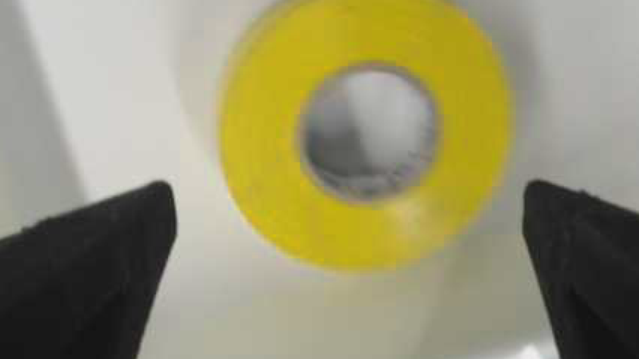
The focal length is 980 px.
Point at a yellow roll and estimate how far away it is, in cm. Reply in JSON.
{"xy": [333, 27], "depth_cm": 22.9}
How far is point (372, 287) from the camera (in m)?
0.269
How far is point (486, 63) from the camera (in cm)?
23.8
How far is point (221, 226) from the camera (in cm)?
25.8
